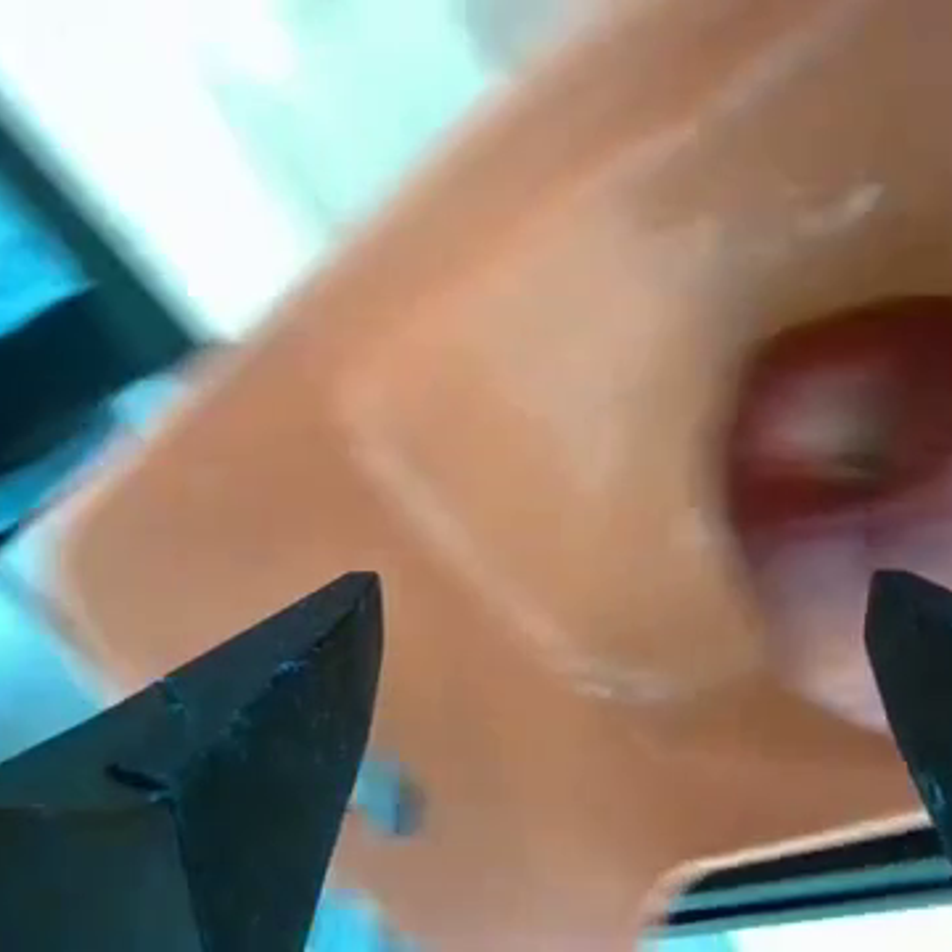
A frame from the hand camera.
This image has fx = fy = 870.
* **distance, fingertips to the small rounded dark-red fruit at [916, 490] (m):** 0.055
